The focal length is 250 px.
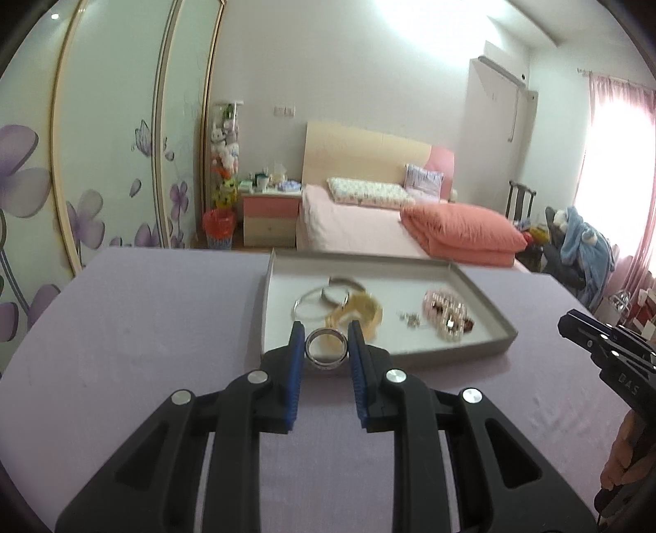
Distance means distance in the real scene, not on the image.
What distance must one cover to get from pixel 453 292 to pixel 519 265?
1424 mm

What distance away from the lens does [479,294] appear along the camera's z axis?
359 millimetres

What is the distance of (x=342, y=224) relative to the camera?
1477mm

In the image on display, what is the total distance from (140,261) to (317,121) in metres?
2.001

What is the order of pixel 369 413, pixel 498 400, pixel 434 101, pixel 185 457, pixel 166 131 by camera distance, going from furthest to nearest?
pixel 434 101 → pixel 166 131 → pixel 498 400 → pixel 369 413 → pixel 185 457

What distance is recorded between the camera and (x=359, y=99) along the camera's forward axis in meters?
1.860

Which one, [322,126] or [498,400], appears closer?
[498,400]

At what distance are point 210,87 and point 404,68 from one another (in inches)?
68.40

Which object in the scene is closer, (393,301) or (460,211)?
(393,301)

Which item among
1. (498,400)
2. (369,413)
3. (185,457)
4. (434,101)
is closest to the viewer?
(185,457)

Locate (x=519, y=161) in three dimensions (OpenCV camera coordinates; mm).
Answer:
(2409, -1321, 2285)

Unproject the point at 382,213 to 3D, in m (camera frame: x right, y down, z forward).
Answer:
(0.389, -0.373, 1.738)

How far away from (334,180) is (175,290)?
6.080ft

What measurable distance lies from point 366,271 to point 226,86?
7.057 ft

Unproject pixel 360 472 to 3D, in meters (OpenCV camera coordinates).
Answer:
(0.026, 0.164, 0.151)

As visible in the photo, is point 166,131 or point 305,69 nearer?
point 166,131

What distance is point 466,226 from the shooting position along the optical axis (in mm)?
1185

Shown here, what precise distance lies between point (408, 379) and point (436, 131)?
8.659 feet

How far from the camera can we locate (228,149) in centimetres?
172.5

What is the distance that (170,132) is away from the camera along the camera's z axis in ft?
3.808

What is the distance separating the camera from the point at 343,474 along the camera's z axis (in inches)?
5.86

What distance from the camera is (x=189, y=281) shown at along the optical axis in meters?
0.336

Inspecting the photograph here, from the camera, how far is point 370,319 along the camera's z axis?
0.300 meters
